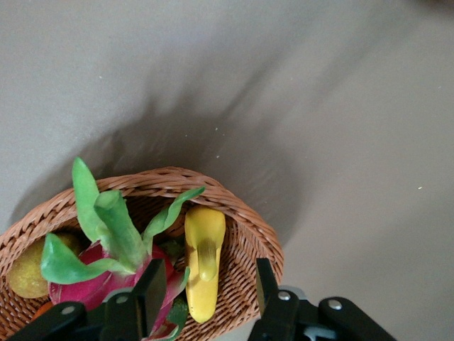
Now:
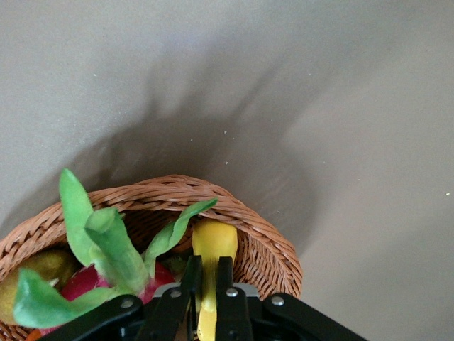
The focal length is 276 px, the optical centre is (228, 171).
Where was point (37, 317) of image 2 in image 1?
[57, 274]
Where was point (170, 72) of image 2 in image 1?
[167, 75]
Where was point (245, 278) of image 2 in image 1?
[234, 262]
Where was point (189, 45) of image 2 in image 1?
[184, 51]
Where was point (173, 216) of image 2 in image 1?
[169, 203]
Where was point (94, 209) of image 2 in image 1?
[101, 192]
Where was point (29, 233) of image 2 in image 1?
[43, 215]
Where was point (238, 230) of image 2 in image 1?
[226, 216]
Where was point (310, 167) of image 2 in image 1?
[293, 161]
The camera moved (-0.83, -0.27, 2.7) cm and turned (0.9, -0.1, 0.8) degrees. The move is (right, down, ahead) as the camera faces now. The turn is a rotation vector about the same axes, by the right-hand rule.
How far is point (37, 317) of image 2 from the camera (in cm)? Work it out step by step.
In image 1: (57, 274)
Lens distortion: small
Without the rotation = (57, 274) rotated by (-0.9, 0.1, -0.8) degrees = (58, 281)
Disparity in y = 281 - 317 = -36 px
Pixels from centre = 281 - 171 = 110 px
Depth = (focal length · move down - pixels from centre · move ahead) / disparity = (276 · (-0.27) - 110 · 2.7) / (-36) = (-74.52 - 297) / (-36) = -371.52 / (-36) = 10.3 cm
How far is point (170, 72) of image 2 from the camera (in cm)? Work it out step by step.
In image 1: (167, 75)
Lens distortion: small
Without the rotation = (167, 75) rotated by (-0.9, 0.1, -0.8) degrees = (167, 81)
Disparity in y = 81 - 72 = 9 px, too small to triangulate
Depth ≈ 20.0 cm
